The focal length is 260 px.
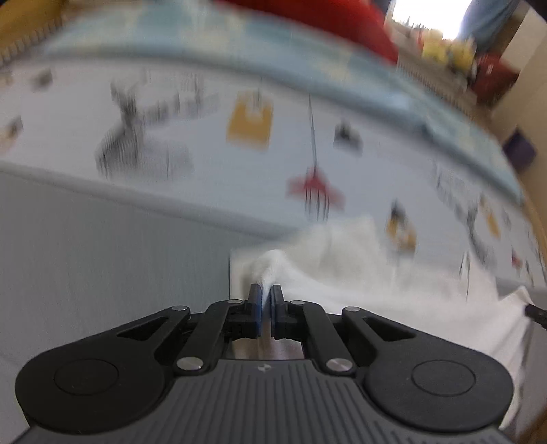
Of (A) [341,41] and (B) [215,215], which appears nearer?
(B) [215,215]

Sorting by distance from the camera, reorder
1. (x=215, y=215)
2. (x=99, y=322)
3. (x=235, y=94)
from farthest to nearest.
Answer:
(x=235, y=94)
(x=215, y=215)
(x=99, y=322)

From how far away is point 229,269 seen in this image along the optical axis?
214 mm

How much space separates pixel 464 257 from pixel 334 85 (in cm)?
42.5

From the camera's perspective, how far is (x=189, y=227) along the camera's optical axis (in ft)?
0.73

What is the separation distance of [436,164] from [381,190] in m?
0.26

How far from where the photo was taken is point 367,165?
0.36m

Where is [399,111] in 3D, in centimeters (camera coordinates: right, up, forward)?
(32.2, 28.8, 51.5)

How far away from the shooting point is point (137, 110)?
0.941ft

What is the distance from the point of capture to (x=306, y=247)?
22.5cm

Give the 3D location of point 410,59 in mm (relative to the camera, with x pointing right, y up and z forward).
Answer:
(701, 832, 895)

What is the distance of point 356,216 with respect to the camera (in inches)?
11.56

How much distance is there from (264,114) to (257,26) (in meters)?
0.37

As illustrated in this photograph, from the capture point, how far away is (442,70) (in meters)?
0.89

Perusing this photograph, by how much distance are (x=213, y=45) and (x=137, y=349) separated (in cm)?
55.9

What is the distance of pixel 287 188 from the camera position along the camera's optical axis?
0.28 m

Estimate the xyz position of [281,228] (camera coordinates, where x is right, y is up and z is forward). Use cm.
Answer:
(1.4, 0.1, 25.2)

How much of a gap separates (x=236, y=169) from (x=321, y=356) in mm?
241

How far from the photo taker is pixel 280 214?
0.26 meters

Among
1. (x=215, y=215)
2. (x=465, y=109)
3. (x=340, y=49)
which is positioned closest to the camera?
(x=215, y=215)

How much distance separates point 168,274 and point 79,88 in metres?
0.36

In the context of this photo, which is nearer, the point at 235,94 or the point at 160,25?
the point at 235,94

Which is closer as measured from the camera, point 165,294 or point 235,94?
point 165,294
